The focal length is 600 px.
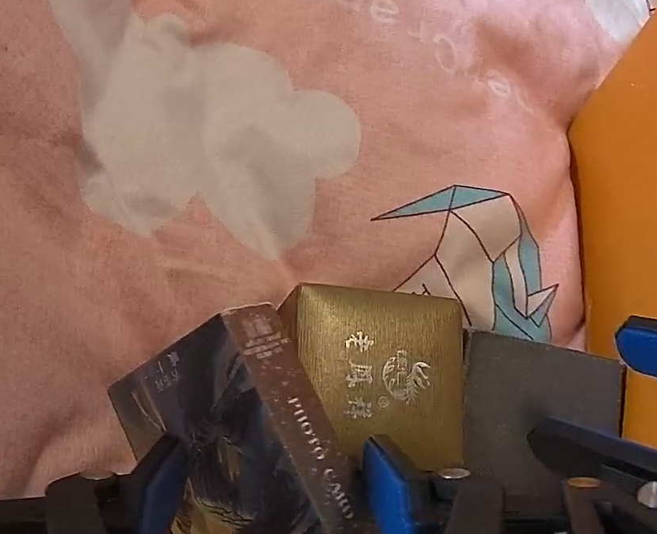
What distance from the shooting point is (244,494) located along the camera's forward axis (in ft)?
0.450

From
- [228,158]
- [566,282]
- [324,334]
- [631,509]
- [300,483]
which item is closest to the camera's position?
[631,509]

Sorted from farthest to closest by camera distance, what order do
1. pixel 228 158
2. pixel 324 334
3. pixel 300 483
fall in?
1. pixel 228 158
2. pixel 324 334
3. pixel 300 483

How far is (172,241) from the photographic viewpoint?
193mm

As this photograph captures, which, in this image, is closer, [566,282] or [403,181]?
[403,181]

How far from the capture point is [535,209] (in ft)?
0.868

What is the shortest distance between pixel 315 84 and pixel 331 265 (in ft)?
0.252

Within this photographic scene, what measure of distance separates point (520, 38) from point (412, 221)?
0.137m

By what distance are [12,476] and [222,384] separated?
56 millimetres

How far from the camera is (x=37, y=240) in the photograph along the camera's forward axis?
14.3cm

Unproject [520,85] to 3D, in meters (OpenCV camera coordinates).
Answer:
(0.101, -0.095, 0.291)

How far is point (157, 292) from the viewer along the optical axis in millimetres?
183

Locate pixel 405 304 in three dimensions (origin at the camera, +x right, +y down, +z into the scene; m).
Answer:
(0.025, 0.012, 0.195)

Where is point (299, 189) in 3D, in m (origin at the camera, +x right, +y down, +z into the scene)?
(-0.011, -0.029, 0.223)

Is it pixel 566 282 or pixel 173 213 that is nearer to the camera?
pixel 173 213

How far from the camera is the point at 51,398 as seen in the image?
13.7 centimetres

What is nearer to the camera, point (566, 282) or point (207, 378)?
point (207, 378)

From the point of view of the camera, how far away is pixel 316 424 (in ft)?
0.479

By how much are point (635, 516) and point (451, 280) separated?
15.8 centimetres

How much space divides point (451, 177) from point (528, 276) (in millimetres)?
57

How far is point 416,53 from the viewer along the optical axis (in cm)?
25.6

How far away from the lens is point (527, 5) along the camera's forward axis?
302 millimetres

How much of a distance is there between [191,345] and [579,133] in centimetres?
25.1
